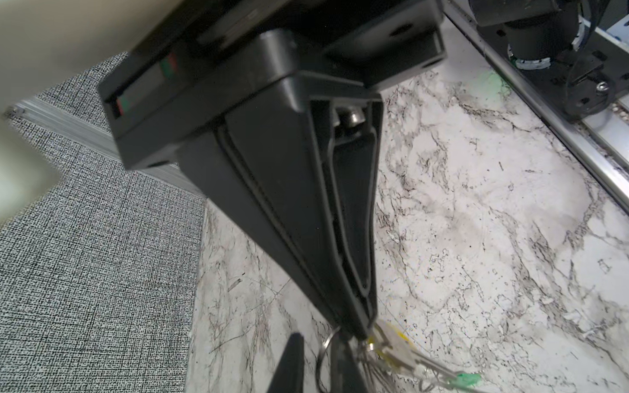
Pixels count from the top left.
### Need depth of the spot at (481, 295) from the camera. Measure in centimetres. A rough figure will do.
about 30 cm

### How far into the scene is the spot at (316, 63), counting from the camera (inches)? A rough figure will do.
about 3 in

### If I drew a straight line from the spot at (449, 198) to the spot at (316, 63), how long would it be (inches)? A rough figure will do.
about 13 in

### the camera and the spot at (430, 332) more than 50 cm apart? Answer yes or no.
no

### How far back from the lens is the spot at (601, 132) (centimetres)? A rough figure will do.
about 28 cm

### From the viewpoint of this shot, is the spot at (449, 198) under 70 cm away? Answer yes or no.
yes

